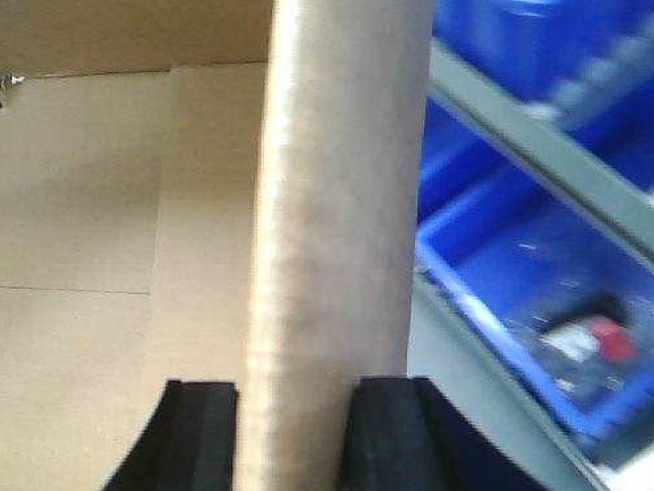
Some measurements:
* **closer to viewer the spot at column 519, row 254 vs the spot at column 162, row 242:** The spot at column 162, row 242.
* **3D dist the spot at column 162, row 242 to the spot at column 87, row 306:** 6cm.
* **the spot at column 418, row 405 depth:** 10cm.
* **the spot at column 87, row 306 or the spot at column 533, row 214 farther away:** The spot at column 533, row 214.
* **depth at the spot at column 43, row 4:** 29cm.
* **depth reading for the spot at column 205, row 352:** 33cm.
